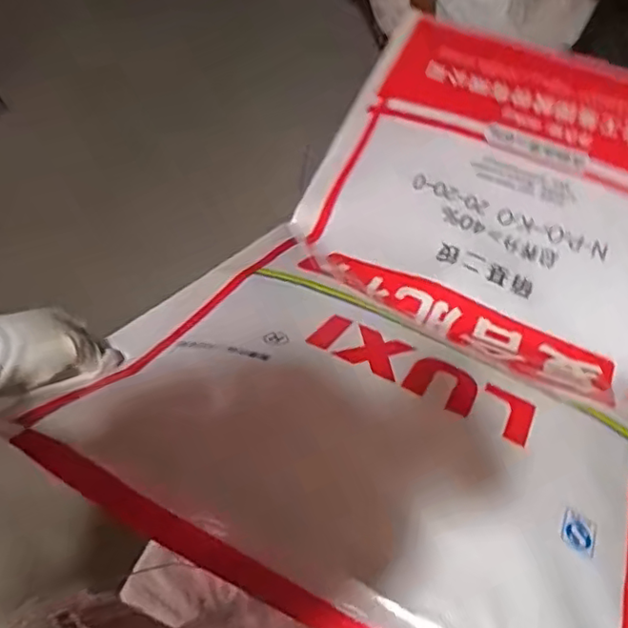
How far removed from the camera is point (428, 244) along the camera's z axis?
78.4cm

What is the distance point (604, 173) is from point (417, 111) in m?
0.28

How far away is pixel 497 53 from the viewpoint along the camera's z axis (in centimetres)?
90.0

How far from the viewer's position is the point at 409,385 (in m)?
0.55

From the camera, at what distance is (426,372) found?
56.7cm

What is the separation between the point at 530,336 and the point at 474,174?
240mm

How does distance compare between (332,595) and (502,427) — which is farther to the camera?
(502,427)

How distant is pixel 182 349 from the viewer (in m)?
0.58

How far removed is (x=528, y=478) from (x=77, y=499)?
912 mm

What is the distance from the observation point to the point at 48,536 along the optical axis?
1.14m

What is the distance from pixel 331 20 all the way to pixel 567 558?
1.70 m

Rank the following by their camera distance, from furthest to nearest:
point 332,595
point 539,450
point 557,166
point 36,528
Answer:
point 36,528 → point 557,166 → point 539,450 → point 332,595

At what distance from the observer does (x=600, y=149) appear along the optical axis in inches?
31.64

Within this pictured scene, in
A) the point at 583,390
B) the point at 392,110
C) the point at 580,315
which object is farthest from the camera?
the point at 392,110

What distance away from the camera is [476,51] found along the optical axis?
911 millimetres

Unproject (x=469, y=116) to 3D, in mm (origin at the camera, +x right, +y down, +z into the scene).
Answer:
(225, -279, 860)

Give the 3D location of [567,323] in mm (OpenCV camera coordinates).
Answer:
(323, 11, 723)

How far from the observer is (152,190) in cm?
171.0

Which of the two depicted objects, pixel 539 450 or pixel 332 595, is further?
pixel 539 450

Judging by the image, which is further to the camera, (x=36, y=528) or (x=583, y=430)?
(x=36, y=528)

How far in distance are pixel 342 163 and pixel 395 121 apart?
3.75 inches

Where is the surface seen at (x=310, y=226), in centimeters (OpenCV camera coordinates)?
(0.1, -11.7, 85.6)

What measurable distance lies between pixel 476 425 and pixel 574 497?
0.350 feet
